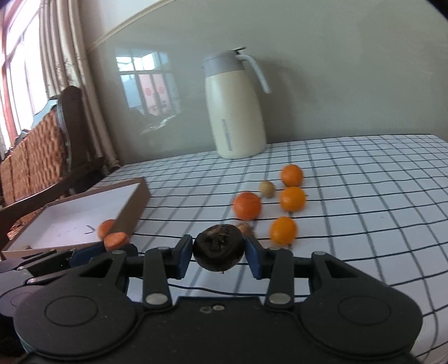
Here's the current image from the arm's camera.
- distant one of the dark fruit at (x=218, y=248), the box at (x=61, y=225): box
- width of the dark fruit at (x=218, y=248) (centimeters): 3.2
